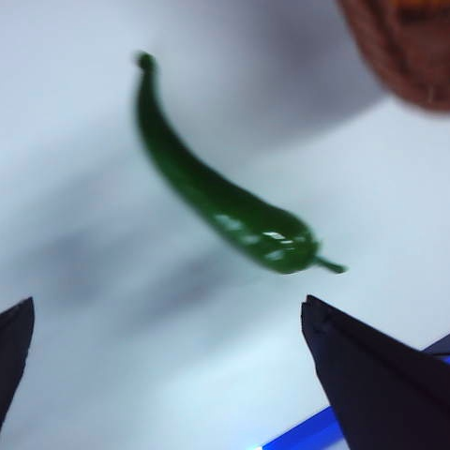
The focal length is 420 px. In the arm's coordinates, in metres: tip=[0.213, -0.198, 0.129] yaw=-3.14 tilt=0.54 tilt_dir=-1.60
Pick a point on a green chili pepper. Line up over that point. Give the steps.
Green chili pepper: pixel (219, 192)
Where the gripper would land: (166, 307)
Offset right in the picture ≈ 0.027 m
Offset up in the picture ≈ 0.060 m
Picture right, in the arm's axes = (cos(yaw), sin(yaw)) = (cos(-3.14), sin(-3.14)) = (-1.000, -0.002)
Picture up, in the arm's axes = (-sin(yaw), cos(yaw)) = (0.002, -1.000)
Move = offset right * picture right + offset up * picture up = 0.027 * (-1.000, -0.002) + 0.060 * (0.002, -1.000) = (-0.027, -0.060) m
Target = tip + move = (0.213, -0.198) + (-0.027, -0.060) = (0.186, -0.258) m
Length of the move = sqrt((-0.027)^2 + (-0.060)^2) = 0.066 m
Lined up already (within 0.02 m)? 0.066 >= 0.02, so no
